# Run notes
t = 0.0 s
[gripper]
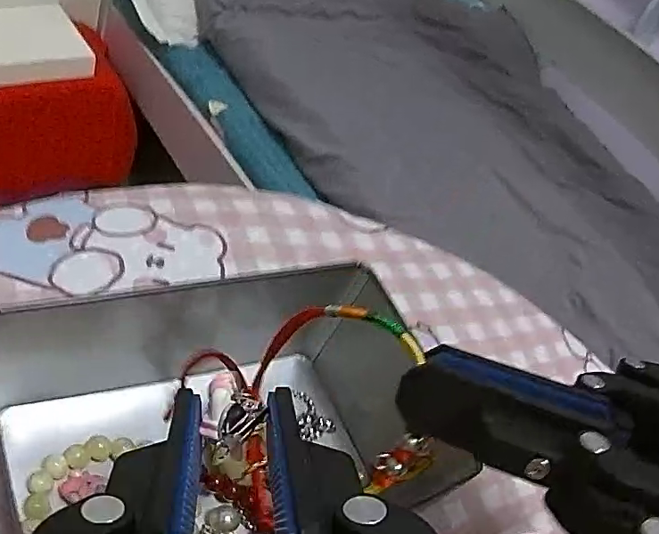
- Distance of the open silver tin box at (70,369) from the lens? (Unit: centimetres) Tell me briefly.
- Maybe 18.0 cm.
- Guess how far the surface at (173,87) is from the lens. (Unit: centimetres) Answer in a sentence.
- That's 97.4 cm.
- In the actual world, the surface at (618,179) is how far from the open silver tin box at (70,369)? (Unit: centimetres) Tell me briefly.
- Around 129.1 cm, point to point.
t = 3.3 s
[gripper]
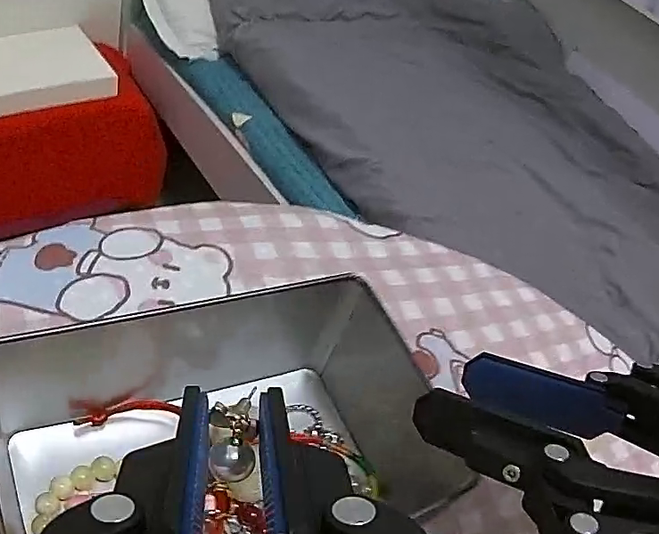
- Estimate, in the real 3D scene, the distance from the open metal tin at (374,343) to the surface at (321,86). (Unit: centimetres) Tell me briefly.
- approx 78.9 cm
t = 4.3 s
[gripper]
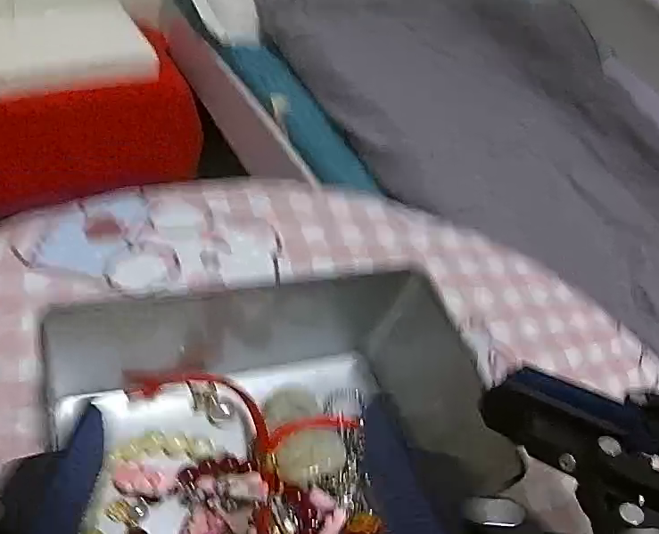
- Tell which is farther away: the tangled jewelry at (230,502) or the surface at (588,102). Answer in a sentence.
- The surface at (588,102) is the more distant one.
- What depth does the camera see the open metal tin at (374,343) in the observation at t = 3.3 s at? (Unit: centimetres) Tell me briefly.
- Looks like 21.2 cm.
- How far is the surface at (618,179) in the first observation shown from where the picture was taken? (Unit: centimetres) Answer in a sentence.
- It's roughly 117.5 cm from the lens.
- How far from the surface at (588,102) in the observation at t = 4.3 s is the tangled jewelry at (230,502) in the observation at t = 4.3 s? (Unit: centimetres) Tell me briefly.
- roughly 126.0 cm
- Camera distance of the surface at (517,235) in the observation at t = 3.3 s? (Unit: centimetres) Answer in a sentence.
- I'd estimate 78.5 cm.
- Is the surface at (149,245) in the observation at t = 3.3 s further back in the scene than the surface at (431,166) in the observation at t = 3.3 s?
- Nope.
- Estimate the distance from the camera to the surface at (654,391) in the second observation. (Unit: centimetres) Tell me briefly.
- Close to 16.1 cm.
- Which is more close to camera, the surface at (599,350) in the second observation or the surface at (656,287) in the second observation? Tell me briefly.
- The surface at (599,350) in the second observation, it seems.
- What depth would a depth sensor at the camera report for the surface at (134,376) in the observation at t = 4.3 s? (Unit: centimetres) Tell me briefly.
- Looks like 20.4 cm.
